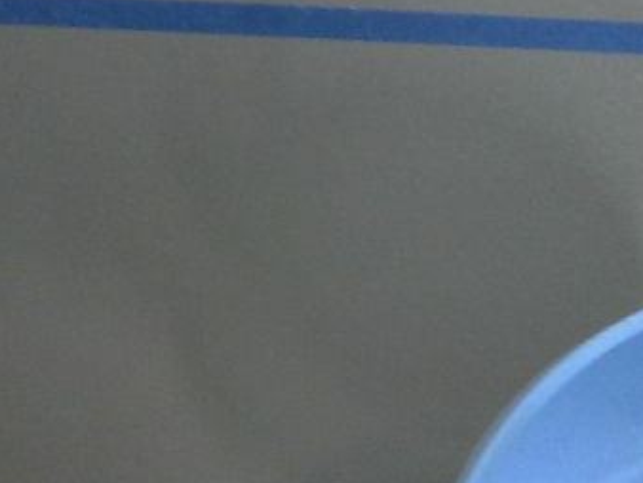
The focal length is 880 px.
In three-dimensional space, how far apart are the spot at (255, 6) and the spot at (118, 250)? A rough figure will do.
0.08 m
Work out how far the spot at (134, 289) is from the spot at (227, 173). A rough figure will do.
0.04 m
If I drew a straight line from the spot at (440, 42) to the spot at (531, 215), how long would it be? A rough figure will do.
0.06 m
